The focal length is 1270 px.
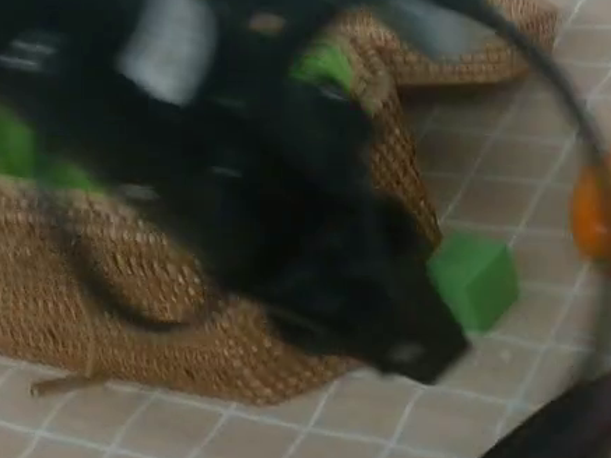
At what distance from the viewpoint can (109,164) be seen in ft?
1.166

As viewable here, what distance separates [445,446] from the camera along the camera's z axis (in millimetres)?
582

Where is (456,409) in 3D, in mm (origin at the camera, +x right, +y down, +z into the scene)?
(72, 87, 599)

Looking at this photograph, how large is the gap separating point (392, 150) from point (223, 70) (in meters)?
0.268

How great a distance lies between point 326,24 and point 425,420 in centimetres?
26.1

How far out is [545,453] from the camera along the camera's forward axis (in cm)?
51.5

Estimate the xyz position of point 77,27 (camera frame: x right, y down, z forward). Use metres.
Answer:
(-0.057, -0.051, 0.331)

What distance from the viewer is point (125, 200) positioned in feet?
1.202

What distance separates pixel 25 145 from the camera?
2.464 ft

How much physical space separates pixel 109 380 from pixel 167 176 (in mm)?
357

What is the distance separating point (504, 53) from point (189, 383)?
253 millimetres

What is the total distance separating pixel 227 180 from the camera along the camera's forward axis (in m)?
0.362

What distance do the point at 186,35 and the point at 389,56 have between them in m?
0.354

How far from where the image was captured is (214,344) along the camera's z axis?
61.6 cm

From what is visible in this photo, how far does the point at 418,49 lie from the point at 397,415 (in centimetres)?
24.1

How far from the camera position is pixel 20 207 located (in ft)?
2.040

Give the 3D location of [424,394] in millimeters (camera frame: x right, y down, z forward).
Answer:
(58, 81, 611)

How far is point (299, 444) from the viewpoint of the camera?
61.3cm
